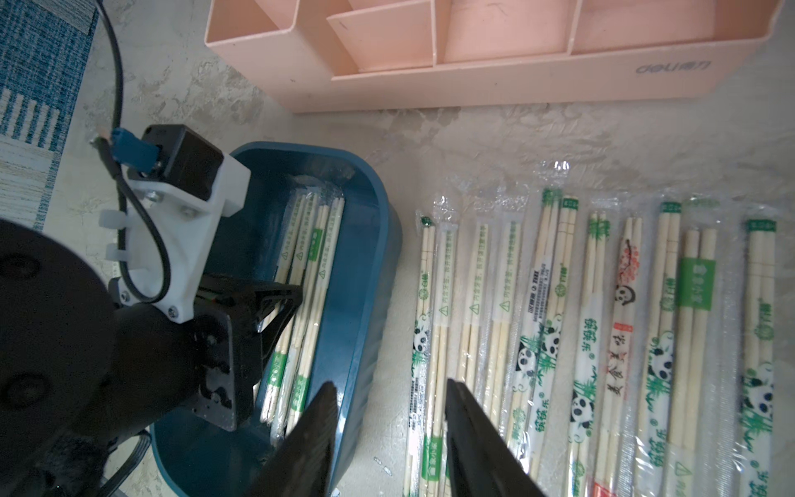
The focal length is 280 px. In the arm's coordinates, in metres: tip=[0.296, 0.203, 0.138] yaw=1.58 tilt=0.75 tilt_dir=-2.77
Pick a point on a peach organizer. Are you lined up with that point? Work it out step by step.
Peach organizer: pixel (327, 54)
Going straight down, the gripper lands at: (445, 358)
Error right in the picture ≈ -0.068 m
Error up in the picture ≈ 0.203 m
Picture right, in the arm's axes = (cos(yaw), sin(yaw)) = (cos(1.58), sin(1.58)) = (-0.009, 1.000)
Picture up, in the arm's axes = (-sin(yaw), cos(yaw)) = (-1.000, -0.009)
Move = error right × picture right + error up × picture up = -0.068 × (-0.009, 1.000) + 0.203 × (-1.000, -0.009) = (-0.202, -0.070) m
New position = tip + move = (0.296, 0.203) + (-0.202, -0.070) = (0.094, 0.133) m
Length of the move = √((-0.202)² + (-0.070)²) = 0.214 m
Lined up (within 0.02 m)? 0.214 ≥ 0.02, so no
